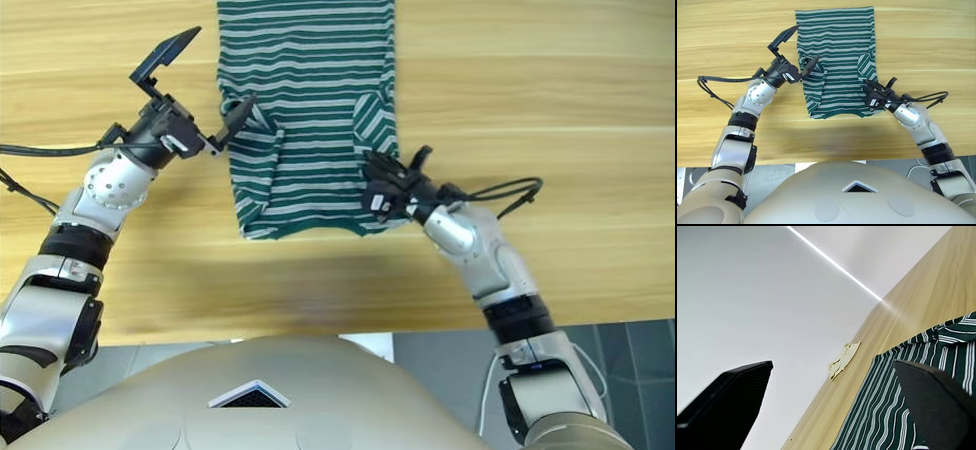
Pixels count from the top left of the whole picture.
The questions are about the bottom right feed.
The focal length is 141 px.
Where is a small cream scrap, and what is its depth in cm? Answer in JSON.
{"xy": [843, 359], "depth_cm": 70.4}
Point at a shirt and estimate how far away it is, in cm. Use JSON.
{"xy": [887, 412], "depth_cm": 23.4}
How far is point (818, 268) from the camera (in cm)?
90.5
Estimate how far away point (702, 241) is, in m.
0.73
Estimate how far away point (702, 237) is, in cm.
73.8
